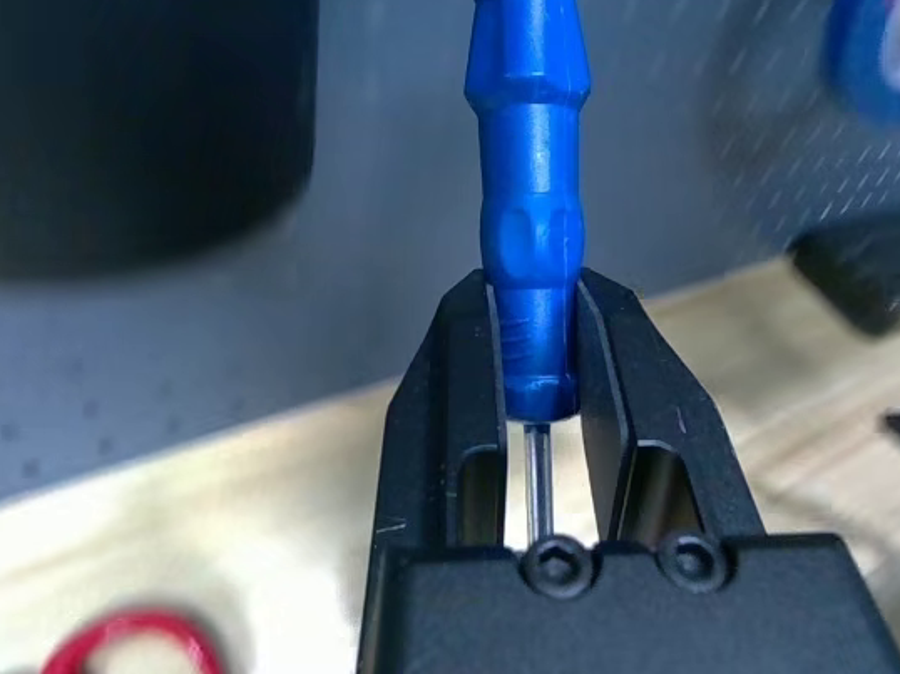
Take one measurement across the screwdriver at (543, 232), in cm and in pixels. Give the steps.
Actual span ≈ 1.8 cm
Opposite edges: (480, 232), (582, 232)
Span in pixels = 582 - 480 = 102 px
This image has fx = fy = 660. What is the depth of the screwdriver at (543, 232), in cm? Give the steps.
Depth = focal length × actual span / span in pixels = 660 × 1.8 / 102 = 11.6 cm
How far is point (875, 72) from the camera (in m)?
0.235
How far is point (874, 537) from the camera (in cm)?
31.9
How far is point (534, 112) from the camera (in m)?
0.115
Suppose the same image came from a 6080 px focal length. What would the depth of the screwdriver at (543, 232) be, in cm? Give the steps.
Depth = focal length × actual span / span in pixels = 6080 × 1.8 / 102 = 107.3 cm
